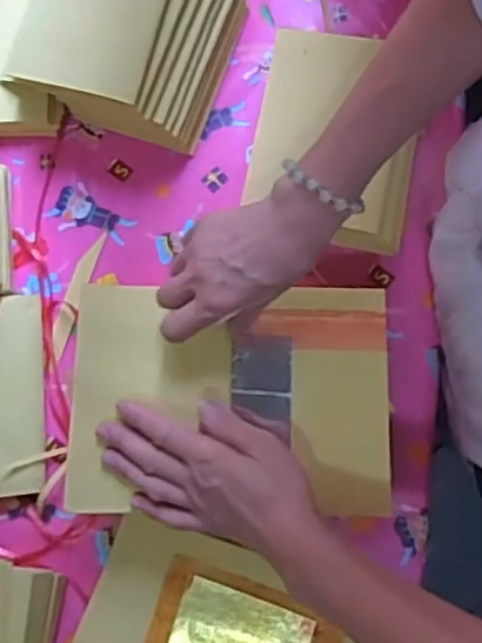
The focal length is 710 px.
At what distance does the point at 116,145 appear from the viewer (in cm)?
64.9

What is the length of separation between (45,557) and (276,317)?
274 mm

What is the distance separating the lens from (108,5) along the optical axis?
0.549m

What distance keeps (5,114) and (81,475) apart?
0.324m

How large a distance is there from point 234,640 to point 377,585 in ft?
0.692

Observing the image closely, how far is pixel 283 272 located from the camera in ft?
1.554

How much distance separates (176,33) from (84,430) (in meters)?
0.320

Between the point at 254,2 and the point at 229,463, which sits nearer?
the point at 229,463

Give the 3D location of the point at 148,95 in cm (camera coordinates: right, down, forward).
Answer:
(-7.5, -18.4, 55.9)

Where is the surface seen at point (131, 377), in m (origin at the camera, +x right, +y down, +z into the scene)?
(-0.080, 0.038, 0.546)

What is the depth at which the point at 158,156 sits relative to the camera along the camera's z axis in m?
0.649

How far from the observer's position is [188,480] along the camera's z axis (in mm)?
512

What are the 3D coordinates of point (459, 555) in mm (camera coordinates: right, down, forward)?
(381, 395, 1306)

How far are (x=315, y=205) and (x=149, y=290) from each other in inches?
7.44

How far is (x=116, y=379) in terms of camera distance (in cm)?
54.5

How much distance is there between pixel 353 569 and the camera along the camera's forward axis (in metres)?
0.445

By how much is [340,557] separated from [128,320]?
0.750 feet

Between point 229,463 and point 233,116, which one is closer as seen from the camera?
point 229,463

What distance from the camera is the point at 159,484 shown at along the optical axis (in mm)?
524

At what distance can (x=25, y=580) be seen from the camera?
54.1 centimetres
